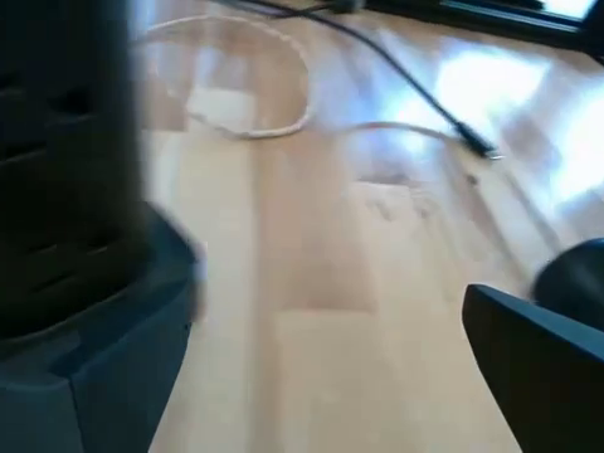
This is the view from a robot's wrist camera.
By my estimate, the spot at pixel (50,79) is 7.2 cm from the camera.
Depth-wise, of the spot at pixel (230,350) and the spot at pixel (242,135), the nearer is the spot at pixel (230,350).
From the lens, the spot at pixel (390,349) is about 15.8 cm away.
Measured from the camera, the spot at pixel (412,217) is 21.9 cm away.
The camera's distance to the spot at pixel (603,232) comes out to 24.8 cm.
Measured from the camera, the spot at pixel (54,91) is 7.4 cm away.
